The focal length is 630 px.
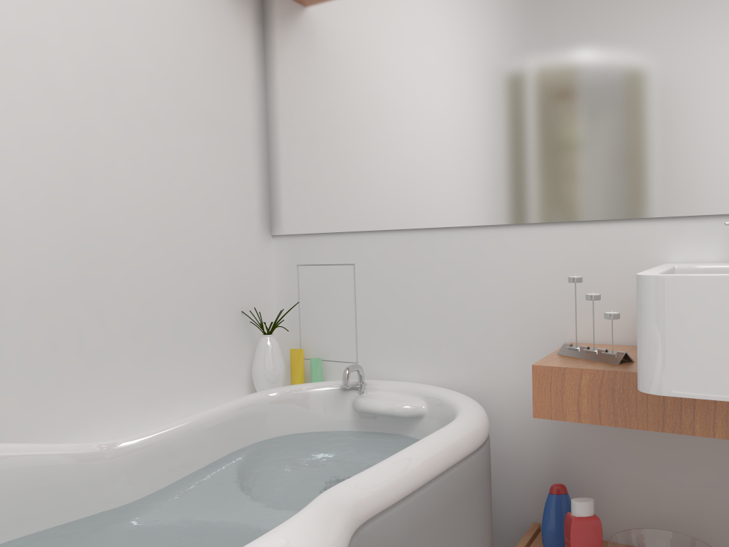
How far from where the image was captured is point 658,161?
1.61 meters

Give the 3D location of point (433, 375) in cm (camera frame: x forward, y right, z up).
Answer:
(197, 22, -32)

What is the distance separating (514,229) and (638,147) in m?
0.39

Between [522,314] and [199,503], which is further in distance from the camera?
[522,314]

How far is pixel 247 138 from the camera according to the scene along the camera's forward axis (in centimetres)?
216

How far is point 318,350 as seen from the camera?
7.20 ft

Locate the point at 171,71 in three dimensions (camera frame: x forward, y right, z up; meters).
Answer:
(1.87, -0.57, 0.60)

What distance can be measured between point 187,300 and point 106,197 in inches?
15.9

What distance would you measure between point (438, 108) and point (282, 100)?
0.60m

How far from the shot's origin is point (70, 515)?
1.32 m

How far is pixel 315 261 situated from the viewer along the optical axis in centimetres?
218

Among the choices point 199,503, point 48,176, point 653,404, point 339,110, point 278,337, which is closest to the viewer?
point 653,404

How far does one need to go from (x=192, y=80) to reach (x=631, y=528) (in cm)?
180

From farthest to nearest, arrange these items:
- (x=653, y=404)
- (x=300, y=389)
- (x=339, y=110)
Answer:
(x=339, y=110) → (x=300, y=389) → (x=653, y=404)

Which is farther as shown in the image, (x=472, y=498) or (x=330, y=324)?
(x=330, y=324)

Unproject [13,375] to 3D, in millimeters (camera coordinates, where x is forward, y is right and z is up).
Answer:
(1462, -812, -237)

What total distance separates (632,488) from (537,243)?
0.70m

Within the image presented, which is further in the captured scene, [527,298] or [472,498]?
[527,298]

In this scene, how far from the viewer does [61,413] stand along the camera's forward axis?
1.56 m

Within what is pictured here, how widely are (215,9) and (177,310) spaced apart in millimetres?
973

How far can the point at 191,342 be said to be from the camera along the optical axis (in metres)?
1.93

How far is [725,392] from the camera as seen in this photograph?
1083 millimetres

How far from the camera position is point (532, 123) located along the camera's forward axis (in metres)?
1.76
